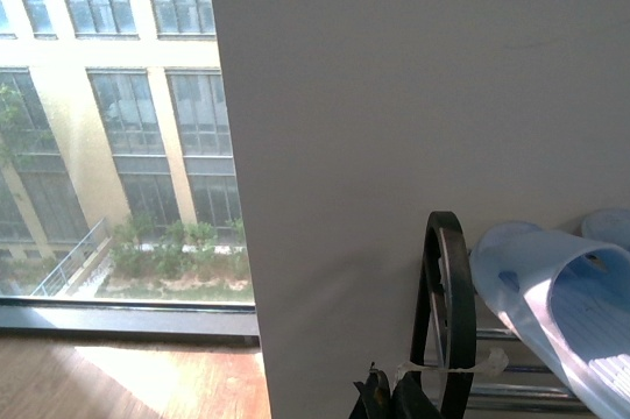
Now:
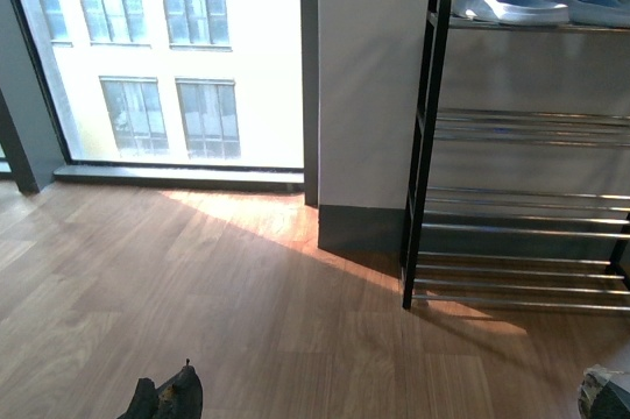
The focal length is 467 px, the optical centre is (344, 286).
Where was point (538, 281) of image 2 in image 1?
hidden
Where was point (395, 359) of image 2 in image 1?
hidden
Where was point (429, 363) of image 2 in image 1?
hidden
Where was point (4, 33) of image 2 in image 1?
out of view
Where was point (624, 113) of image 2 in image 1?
hidden
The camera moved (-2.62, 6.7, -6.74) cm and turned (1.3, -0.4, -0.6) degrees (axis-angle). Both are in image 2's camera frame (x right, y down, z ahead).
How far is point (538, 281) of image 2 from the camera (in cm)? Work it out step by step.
Same point in image 1: hidden, so can't triangulate
Estimated depth ~ 105.6 cm
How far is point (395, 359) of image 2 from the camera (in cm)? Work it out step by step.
Same point in image 1: hidden, so can't triangulate
Estimated depth ~ 82.5 cm
